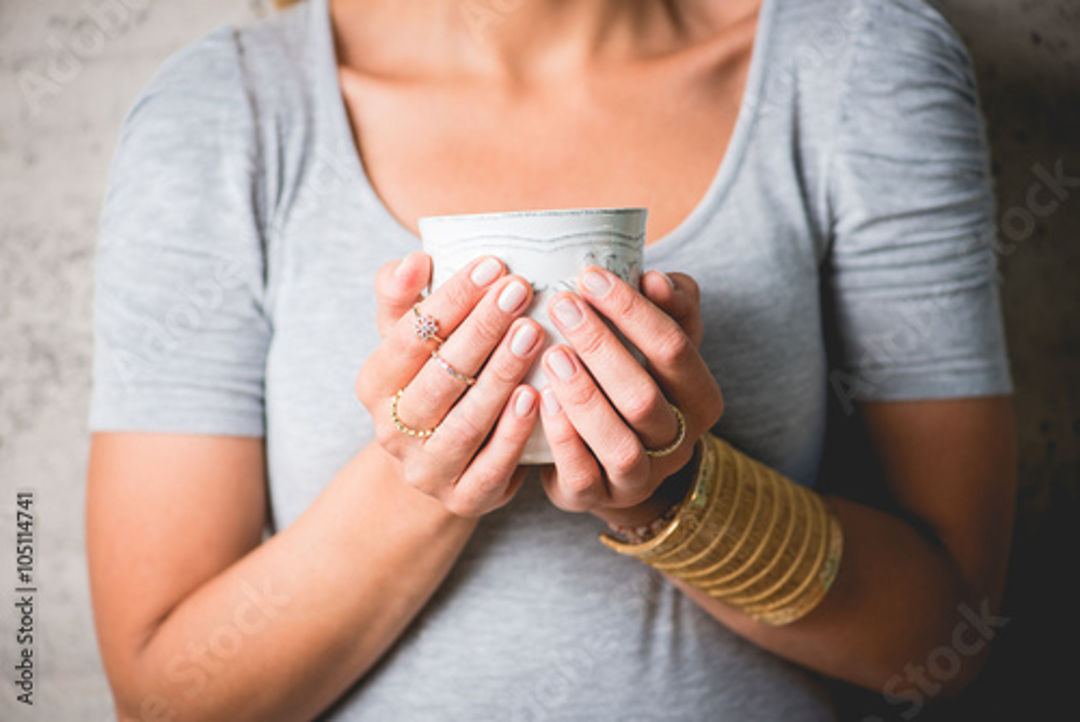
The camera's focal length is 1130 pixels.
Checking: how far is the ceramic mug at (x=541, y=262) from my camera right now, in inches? Roughly 16.3 in from the viewpoint.
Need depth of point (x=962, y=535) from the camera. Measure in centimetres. Looks like 59.8 cm.
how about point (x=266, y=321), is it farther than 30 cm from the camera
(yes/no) yes
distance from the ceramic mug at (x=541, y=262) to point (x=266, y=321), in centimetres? Somewhere around 21.3 cm.
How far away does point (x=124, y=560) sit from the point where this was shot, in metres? I'd estimate 0.556 m.
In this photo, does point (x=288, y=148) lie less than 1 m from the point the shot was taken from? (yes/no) yes
